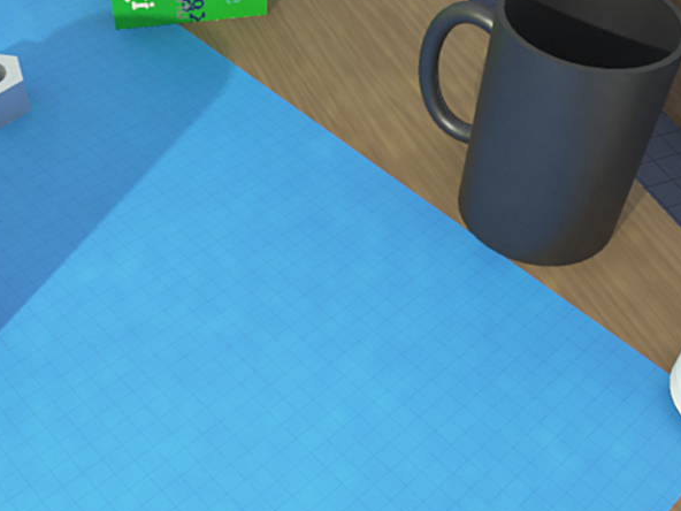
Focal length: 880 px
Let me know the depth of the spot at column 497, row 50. Somewhere near 36.2cm.
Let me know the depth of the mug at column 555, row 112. Somewhere near 35.2cm.
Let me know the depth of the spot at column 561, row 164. Somewhere near 36.9cm.
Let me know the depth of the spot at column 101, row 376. Somewhere near 36.2cm.
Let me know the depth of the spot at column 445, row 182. Somewhere near 45.2cm.
